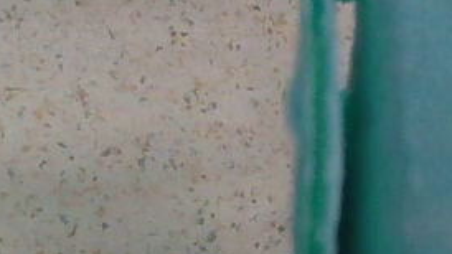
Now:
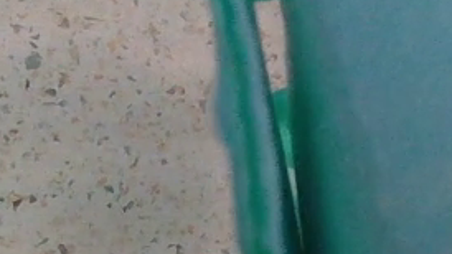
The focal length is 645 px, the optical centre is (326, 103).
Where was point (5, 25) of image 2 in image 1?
out of view
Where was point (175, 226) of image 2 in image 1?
out of view
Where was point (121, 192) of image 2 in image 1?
out of view
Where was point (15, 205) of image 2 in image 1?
out of view
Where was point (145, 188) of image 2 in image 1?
out of view
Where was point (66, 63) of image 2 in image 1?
out of view
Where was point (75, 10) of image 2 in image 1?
out of view
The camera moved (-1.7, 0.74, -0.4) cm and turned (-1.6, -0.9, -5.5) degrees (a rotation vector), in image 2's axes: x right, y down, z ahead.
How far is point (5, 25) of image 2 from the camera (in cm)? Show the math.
In image 1: out of view, so can't triangulate
Depth by eye ~ 17.6 cm
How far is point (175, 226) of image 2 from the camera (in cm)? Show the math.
In image 1: out of view, so can't triangulate
Depth by eye ~ 20.6 cm
